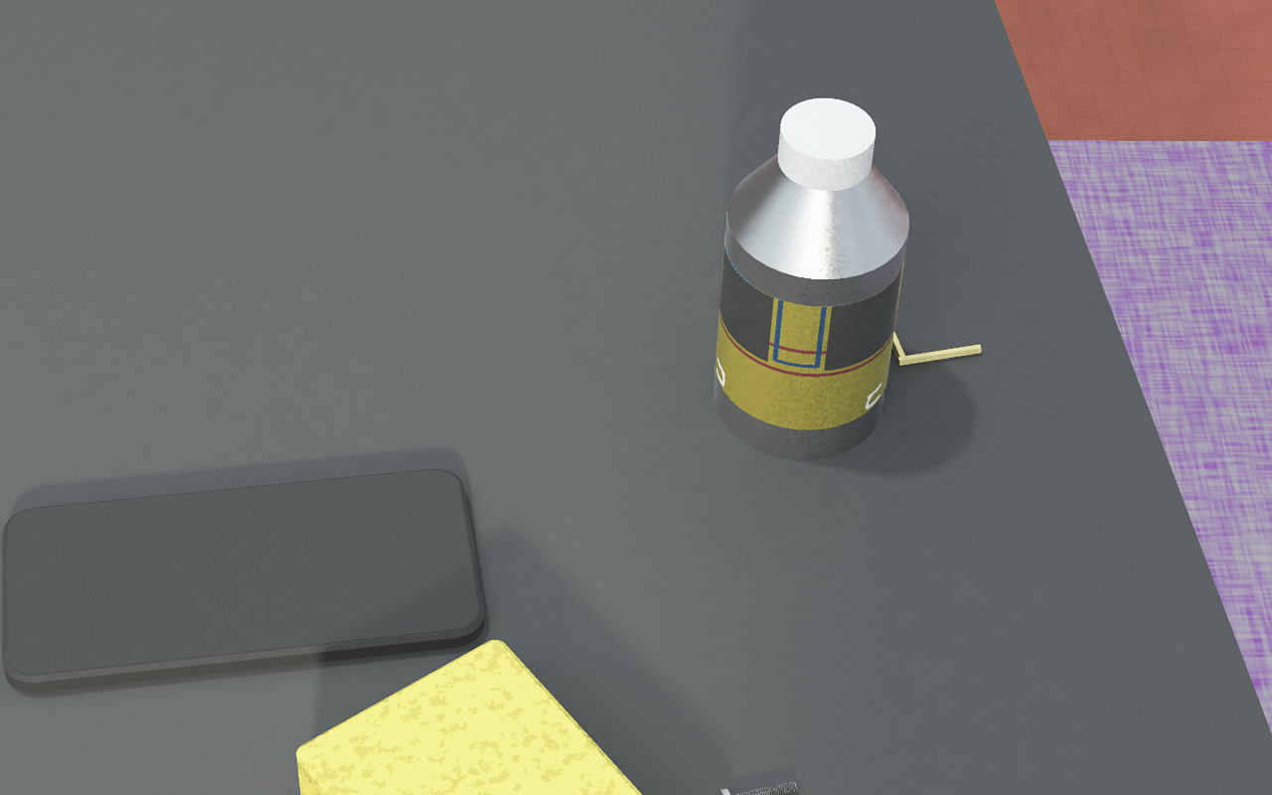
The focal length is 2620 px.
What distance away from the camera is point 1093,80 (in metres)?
2.04

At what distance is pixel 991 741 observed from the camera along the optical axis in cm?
81.4

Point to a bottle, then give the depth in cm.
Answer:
(810, 288), 83.7 cm

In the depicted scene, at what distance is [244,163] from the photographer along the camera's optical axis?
991mm

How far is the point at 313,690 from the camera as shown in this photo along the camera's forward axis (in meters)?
0.82

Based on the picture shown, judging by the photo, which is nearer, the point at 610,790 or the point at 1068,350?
the point at 610,790

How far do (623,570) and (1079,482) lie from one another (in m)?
0.16

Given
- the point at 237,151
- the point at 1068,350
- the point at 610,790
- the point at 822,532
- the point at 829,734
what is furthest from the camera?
the point at 237,151

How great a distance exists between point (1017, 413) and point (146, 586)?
0.30 meters

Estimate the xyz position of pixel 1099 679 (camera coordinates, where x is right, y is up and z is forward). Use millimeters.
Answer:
(147, -89, 833)

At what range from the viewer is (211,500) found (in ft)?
2.83

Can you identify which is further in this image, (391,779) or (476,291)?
(476,291)

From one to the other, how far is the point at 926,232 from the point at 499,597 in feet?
0.78

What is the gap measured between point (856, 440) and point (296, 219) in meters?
0.23

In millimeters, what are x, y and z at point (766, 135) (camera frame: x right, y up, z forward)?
(50, 101, 1013)

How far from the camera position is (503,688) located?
0.78m

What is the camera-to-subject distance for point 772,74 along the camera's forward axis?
1.04 meters

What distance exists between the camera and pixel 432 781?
0.75 m
